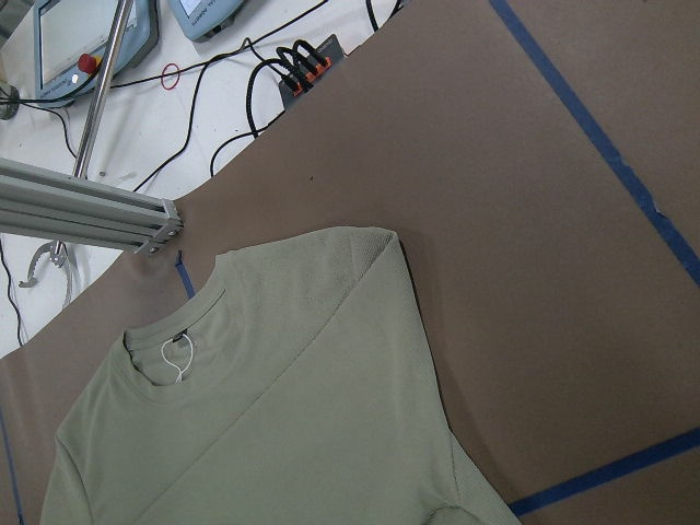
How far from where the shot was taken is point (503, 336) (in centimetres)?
37.7

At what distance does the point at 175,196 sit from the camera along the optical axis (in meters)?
0.72

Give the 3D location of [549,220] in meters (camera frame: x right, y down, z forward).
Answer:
(0.145, -0.030, 0.370)

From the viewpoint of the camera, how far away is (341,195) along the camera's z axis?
462mm

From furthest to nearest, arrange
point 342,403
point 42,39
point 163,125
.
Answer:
point 42,39, point 163,125, point 342,403

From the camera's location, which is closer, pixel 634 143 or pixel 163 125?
pixel 634 143

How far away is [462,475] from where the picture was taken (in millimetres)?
369

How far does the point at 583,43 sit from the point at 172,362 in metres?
0.48

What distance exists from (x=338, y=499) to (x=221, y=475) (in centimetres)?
13.4

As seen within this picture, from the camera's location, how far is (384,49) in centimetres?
45.6

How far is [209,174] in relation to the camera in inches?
27.23

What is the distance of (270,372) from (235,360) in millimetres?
45

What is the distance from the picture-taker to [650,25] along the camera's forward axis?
0.35 metres

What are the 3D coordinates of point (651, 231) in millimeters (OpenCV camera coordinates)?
(200, -20, 337)

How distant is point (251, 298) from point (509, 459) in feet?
0.89

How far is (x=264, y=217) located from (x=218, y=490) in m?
0.27

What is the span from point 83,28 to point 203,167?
37.6 cm

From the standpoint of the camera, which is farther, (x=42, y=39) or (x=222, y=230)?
(x=42, y=39)

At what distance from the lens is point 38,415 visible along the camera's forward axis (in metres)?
0.66

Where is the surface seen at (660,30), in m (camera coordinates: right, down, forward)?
(0.213, -0.160, 0.348)

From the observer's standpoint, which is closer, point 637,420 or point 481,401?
point 637,420

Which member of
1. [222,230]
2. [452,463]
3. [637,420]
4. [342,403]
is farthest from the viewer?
[222,230]

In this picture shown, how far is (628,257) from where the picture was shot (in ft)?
1.12
